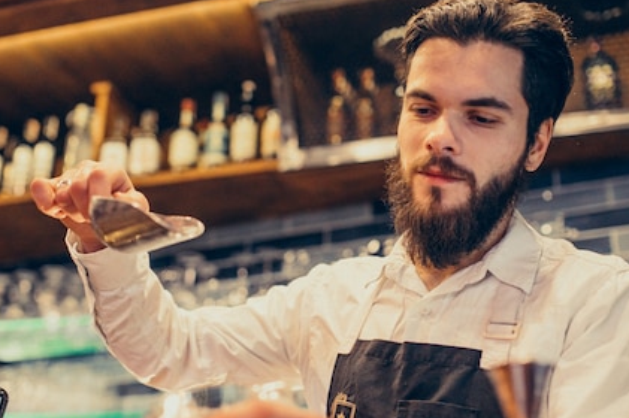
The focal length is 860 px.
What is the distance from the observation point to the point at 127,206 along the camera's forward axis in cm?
115

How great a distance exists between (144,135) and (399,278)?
1425 millimetres

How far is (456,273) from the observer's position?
163cm

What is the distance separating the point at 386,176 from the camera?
98.0 inches

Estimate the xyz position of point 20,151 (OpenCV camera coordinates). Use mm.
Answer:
(-1057, -207, 3046)

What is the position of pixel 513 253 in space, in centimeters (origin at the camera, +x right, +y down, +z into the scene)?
(37, 8, 161)

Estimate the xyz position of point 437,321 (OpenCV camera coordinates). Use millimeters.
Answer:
(224, 207, 1573)

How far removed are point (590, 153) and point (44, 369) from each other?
1.98 metres

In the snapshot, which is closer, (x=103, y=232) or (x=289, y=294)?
(x=103, y=232)

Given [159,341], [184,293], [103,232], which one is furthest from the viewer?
[184,293]

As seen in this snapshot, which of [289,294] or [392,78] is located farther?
[392,78]

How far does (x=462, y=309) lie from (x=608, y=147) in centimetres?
105

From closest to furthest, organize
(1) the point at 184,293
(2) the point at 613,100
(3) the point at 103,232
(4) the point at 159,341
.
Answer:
(3) the point at 103,232 < (4) the point at 159,341 < (2) the point at 613,100 < (1) the point at 184,293

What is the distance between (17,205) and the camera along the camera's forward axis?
8.90ft

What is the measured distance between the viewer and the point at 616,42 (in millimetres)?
2507

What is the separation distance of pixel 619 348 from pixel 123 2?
6.11 ft

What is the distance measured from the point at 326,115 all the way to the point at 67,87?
1010mm

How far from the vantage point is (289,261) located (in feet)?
9.49

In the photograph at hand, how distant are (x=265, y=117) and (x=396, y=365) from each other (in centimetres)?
154

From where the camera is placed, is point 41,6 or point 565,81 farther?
point 41,6

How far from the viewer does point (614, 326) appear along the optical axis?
4.36 feet

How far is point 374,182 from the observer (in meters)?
2.60

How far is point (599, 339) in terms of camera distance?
1.31 meters
